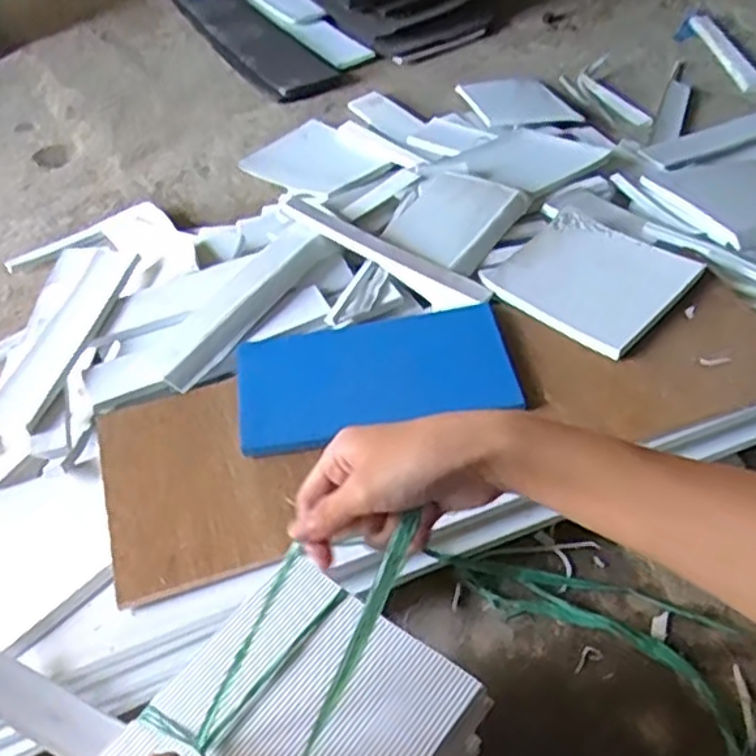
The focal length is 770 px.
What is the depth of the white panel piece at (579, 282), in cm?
87.8
